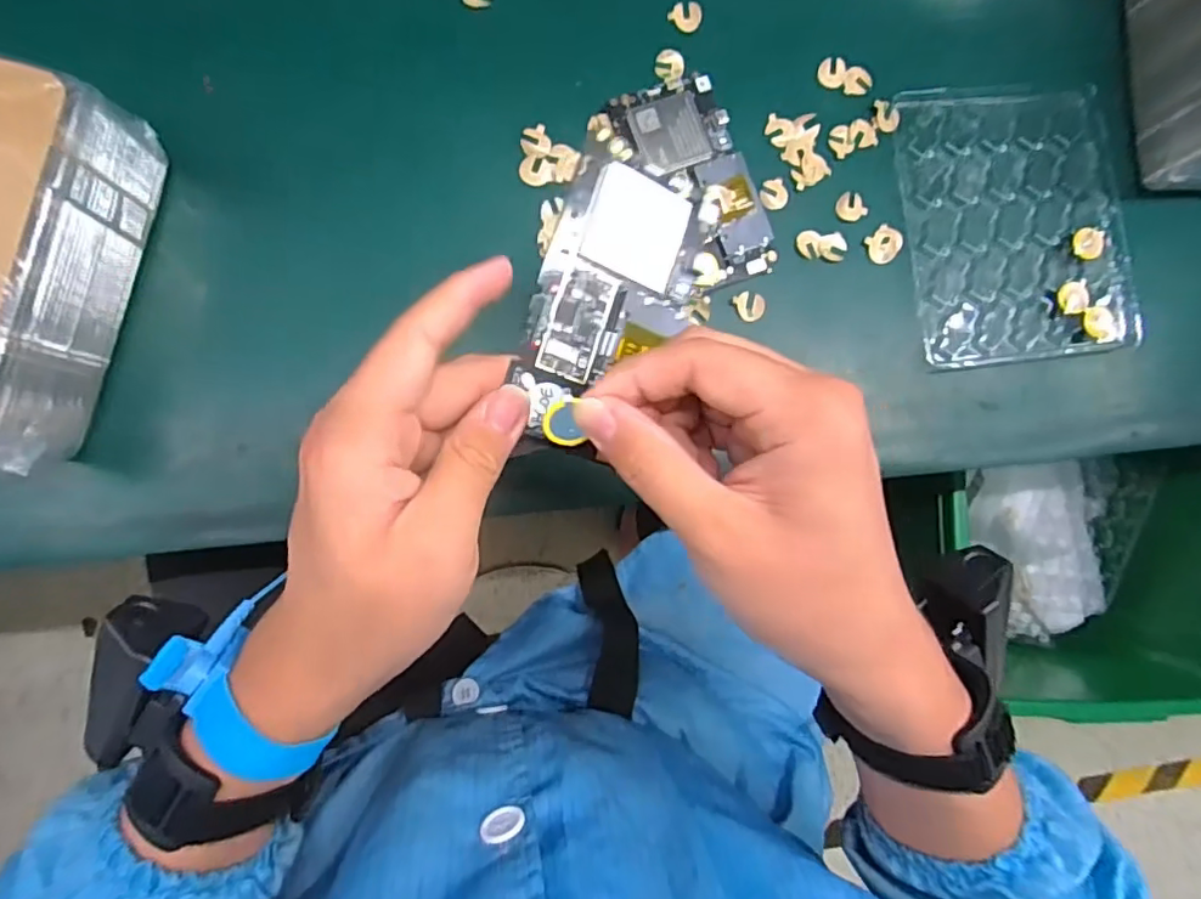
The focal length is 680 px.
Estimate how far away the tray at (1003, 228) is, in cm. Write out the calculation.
Endpoints: (1018, 89), (1018, 362)
Physical size ≈ 17.3 cm
Apparent size = 362 - 89 = 273 px
Distance from the camera = focal length × physical size / apparent size = 680 × 17.3 / 273 = 43.1 cm
